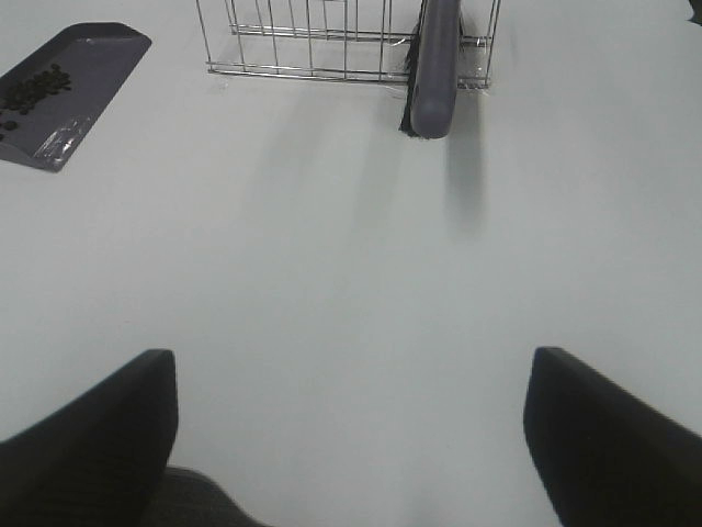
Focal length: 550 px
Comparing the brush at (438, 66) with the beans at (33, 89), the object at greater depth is the beans.
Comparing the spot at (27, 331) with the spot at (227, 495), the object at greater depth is the spot at (27, 331).
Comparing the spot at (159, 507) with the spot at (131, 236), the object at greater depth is the spot at (131, 236).
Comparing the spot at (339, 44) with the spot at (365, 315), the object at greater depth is the spot at (339, 44).
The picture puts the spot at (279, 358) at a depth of 37.7cm.
